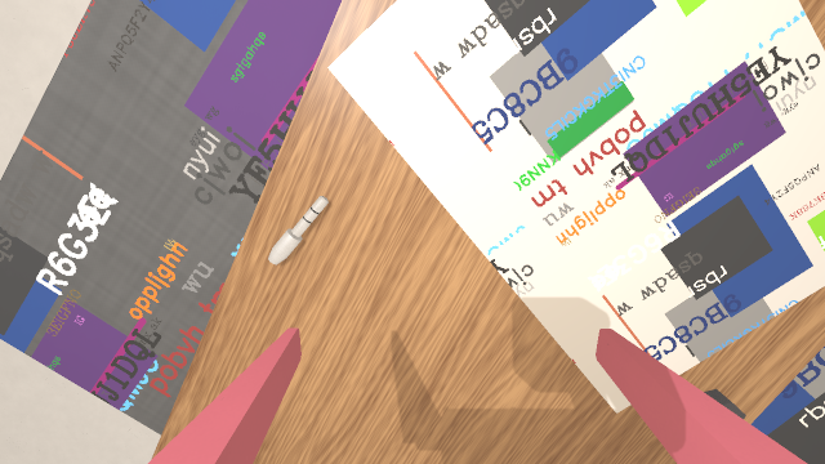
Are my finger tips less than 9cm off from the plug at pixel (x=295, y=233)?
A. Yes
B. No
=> B
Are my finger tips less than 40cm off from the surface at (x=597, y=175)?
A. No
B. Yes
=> B
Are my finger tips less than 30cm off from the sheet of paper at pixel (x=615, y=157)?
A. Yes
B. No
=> A
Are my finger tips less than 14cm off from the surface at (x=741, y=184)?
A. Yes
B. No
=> B
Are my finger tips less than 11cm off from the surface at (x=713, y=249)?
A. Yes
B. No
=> B
